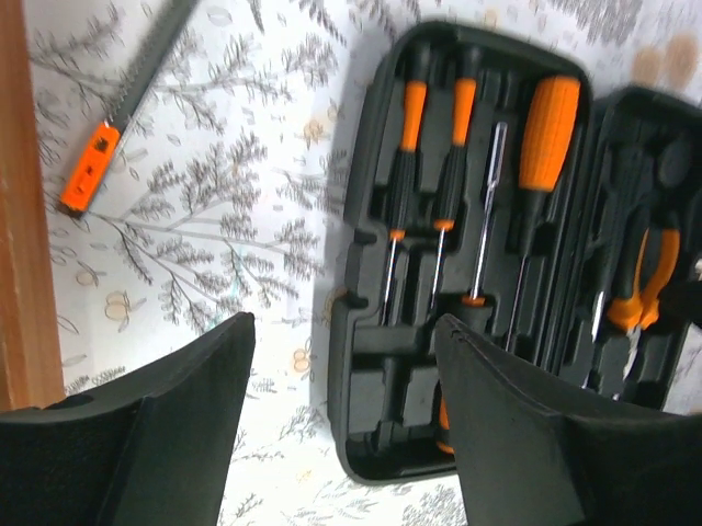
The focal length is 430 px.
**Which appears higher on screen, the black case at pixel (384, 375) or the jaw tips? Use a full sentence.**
In the photo, the jaw tips appear higher than the black case at pixel (384, 375).

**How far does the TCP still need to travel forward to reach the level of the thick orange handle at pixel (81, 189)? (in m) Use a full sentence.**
The fingertips would draw level with the thick orange handle at pixel (81, 189) after a forward move of 0.060 meters.

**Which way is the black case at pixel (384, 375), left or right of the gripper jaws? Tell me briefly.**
The black case is positioned to the gripper's right.

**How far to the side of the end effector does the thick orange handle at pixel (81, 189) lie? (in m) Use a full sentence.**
Measured sideways from the fingers, the position of the thick orange handle at pixel (81, 189) is 0.112 meters left.

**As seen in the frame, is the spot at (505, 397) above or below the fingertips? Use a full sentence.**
In the frame, the spot at (505, 397) is below the fingertips.

